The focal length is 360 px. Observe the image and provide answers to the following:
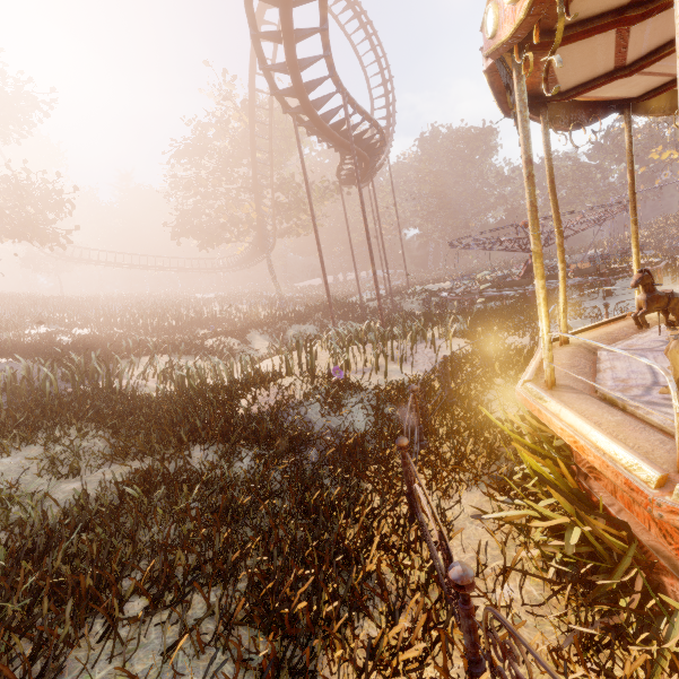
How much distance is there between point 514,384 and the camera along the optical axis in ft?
27.8

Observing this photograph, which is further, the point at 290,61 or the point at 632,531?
the point at 290,61

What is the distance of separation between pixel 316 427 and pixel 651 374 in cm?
537

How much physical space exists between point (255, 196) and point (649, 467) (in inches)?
1215

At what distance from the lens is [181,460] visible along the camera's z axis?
237 inches

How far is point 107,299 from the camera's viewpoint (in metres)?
42.0

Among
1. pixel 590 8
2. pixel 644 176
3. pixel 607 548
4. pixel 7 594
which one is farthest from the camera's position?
pixel 644 176

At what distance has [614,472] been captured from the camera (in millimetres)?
2476

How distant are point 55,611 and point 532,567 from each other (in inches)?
171

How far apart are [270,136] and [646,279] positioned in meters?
26.2

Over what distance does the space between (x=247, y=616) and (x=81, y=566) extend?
2080 millimetres

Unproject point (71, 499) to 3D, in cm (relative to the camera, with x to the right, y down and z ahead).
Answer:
(-394, 236, 521)

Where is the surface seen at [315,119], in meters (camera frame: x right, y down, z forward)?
(-0.87, -7.89, 13.04)

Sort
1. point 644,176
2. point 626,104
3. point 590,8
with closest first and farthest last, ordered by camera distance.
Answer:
point 590,8, point 626,104, point 644,176

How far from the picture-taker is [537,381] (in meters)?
4.27

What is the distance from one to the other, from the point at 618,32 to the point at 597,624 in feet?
17.4

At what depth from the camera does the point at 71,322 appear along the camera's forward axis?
91.0ft

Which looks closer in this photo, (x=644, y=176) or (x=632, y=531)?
(x=632, y=531)

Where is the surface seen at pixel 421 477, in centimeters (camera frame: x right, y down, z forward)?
(135, 227, 596)

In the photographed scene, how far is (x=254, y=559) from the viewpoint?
338 cm

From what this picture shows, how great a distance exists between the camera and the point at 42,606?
2914mm

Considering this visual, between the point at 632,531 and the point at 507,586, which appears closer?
the point at 632,531

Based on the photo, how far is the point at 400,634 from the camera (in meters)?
2.66
